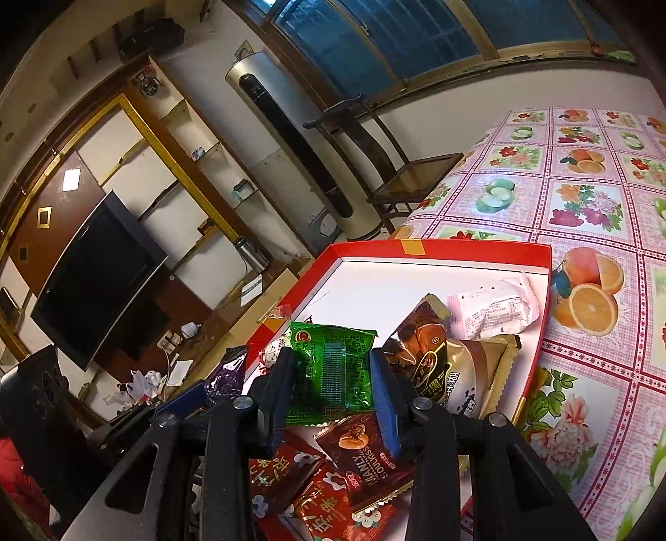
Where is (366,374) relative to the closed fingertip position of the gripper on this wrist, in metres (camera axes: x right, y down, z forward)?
(0.017, 0.005, -0.013)

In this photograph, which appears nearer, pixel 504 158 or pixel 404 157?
pixel 504 158

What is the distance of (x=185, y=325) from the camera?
175.0 centimetres

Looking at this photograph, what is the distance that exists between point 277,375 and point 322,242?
222.3cm

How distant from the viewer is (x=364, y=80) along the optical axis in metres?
1.375

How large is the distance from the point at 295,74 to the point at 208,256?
1609 mm

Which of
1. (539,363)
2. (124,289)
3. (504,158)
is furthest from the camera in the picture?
(124,289)

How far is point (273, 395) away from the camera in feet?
0.273

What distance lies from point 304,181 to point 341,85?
35.75 inches

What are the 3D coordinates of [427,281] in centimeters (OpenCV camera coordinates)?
(9.1, -0.6, 22.6)

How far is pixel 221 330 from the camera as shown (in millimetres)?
1591

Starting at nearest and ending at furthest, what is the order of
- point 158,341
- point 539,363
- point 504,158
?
point 539,363
point 504,158
point 158,341

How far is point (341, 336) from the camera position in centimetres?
12.5

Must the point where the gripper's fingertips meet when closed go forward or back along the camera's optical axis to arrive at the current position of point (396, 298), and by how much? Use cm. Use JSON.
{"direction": "forward", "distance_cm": 10.6}

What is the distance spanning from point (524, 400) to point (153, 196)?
6.919 ft

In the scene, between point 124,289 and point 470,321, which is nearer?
point 470,321

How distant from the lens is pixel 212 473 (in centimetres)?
4.5

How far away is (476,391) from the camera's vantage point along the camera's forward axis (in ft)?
0.348

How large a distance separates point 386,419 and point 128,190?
6.985ft

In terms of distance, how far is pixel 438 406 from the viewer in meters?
0.072

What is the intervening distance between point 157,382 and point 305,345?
2062mm

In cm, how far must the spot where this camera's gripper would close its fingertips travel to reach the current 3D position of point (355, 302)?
14.2

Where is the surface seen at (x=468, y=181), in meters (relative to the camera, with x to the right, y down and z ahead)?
(0.202, -0.153, 0.308)

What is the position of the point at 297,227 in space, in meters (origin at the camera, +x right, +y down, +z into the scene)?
(-0.269, -0.503, 2.120)

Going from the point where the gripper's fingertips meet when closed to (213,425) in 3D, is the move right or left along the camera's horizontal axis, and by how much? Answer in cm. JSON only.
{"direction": "left", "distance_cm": 3.6}

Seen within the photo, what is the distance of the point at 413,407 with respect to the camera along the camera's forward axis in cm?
7.4
